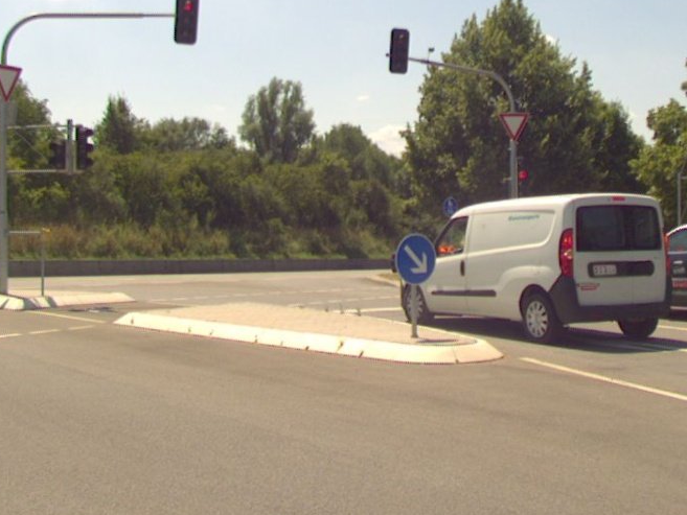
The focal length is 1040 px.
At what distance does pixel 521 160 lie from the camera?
4035 cm

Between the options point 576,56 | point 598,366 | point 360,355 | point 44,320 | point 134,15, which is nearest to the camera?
point 598,366

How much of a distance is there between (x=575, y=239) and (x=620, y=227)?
31.9 inches

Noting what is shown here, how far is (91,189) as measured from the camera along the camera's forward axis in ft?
187

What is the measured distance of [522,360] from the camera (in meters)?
11.3

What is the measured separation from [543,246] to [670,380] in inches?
143

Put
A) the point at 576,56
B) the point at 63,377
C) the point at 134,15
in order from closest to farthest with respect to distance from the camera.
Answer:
the point at 63,377 < the point at 134,15 < the point at 576,56

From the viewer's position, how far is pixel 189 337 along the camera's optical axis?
13.6 metres

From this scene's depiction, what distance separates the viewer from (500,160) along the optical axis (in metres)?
39.7

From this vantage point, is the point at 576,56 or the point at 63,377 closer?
the point at 63,377

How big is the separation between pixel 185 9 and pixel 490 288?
1102 centimetres

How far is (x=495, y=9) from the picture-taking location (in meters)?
42.4

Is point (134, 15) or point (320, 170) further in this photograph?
point (320, 170)

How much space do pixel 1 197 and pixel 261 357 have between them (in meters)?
43.4

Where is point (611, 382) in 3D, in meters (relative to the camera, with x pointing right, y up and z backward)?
(2.45, -1.11, -9.68)

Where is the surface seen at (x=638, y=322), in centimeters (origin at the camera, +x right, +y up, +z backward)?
(383, -81, -1371)

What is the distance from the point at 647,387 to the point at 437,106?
35041mm

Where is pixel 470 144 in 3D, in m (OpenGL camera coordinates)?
(5.11, 4.49, -42.39)

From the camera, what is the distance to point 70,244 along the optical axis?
52.5 metres

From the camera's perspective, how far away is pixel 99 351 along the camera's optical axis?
12.3m

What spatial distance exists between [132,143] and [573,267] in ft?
180

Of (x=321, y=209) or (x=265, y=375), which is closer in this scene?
(x=265, y=375)

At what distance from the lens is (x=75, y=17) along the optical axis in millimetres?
20927
